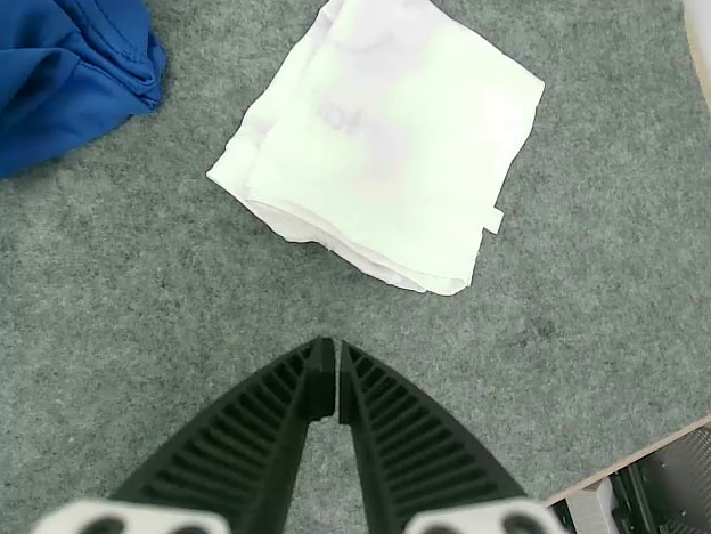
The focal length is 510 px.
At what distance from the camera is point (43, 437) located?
0.257 m

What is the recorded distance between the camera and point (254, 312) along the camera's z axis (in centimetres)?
28.8

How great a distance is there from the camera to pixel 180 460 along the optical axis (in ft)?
0.289

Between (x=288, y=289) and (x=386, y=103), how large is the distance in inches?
4.78

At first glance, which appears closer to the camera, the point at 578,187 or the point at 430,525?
the point at 430,525

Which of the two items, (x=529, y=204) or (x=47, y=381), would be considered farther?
(x=529, y=204)

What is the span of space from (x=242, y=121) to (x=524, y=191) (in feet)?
0.609

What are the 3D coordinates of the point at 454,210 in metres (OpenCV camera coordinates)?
(0.058, -0.033, 0.298)

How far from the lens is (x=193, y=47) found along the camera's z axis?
292mm

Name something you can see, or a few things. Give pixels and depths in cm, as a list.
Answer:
- white shirt [381, 132]: 29.5 cm

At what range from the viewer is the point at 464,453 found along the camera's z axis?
91mm

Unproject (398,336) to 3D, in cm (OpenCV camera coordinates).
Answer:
(2.6, 4.2, 30.9)

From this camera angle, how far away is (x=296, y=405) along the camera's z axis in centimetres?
11.1

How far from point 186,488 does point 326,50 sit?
25.8 cm

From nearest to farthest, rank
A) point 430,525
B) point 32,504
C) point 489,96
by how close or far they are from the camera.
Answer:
point 430,525 → point 32,504 → point 489,96

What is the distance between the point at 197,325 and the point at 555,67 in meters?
0.289

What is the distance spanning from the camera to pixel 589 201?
0.352 meters

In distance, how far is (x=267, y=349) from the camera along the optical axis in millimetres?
288
